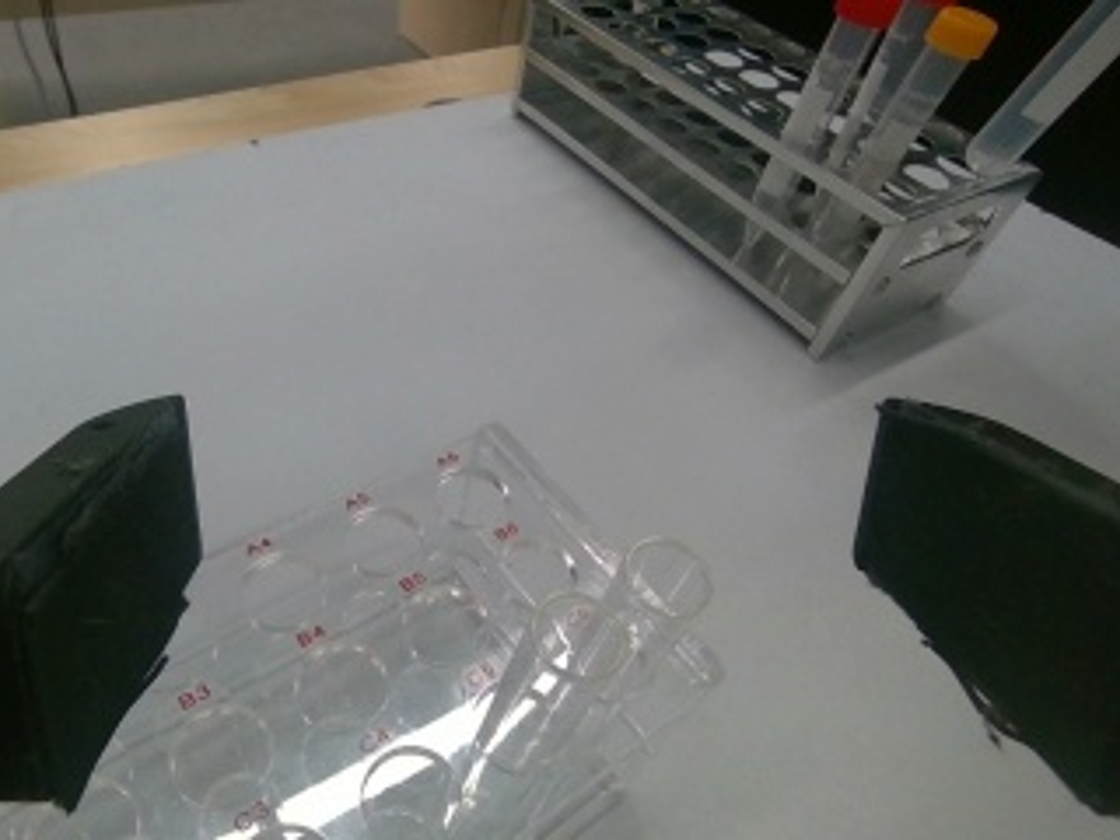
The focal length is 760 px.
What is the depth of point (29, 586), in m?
0.064
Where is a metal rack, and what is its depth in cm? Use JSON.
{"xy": [663, 82], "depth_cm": 35.9}
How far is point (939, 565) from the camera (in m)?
0.084
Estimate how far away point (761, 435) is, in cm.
30.0
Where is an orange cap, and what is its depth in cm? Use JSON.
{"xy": [960, 33], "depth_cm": 27.7}
